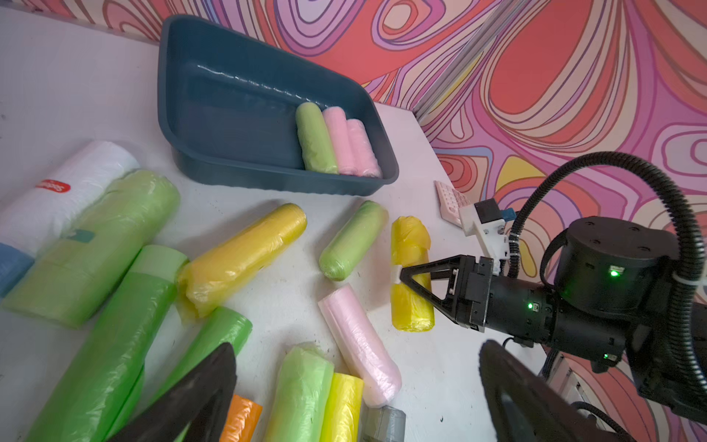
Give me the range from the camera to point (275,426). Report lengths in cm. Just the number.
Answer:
22.0
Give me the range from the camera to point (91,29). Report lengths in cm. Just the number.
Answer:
33.9
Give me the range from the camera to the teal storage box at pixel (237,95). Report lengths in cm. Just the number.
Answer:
41.6
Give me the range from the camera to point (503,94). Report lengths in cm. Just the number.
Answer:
63.5
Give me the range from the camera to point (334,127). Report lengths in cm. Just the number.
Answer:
45.2
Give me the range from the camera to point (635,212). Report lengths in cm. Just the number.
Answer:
47.6
